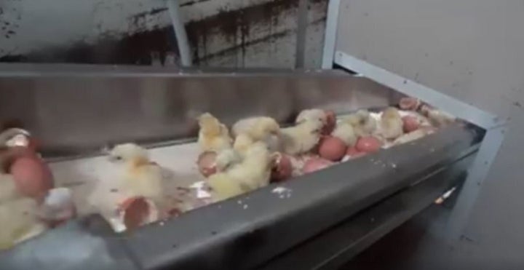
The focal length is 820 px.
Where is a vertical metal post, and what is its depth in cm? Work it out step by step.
Location: (474, 183)
Edges: (450, 241), (499, 126)
Apparent size = √((499 − 450)² + (241 − 126)²) = 125 px
True size ≈ 17.6 cm
Distance = focal length × true size / apparent size = 820 × 17.6 / 125 = 115.5 cm
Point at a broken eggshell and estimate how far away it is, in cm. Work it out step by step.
Location: (137, 212)
Edges: (118, 215), (158, 209)
Apparent size = √((158 − 118)² + (215 − 209)²) = 40 px
True size ≈ 4.6 cm
Distance = focal length × true size / apparent size = 820 × 4.6 / 40 = 94.3 cm
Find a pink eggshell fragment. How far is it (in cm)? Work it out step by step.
Location: (32, 176)
Edges: (16, 159), (46, 193)
Apparent size = √((46 − 16)² + (193 − 159)²) = 45 px
True size ≈ 5.3 cm
Distance = focal length × true size / apparent size = 820 × 5.3 / 45 = 96.6 cm
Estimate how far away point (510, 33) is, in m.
1.06
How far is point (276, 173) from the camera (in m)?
1.08
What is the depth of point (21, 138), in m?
0.98
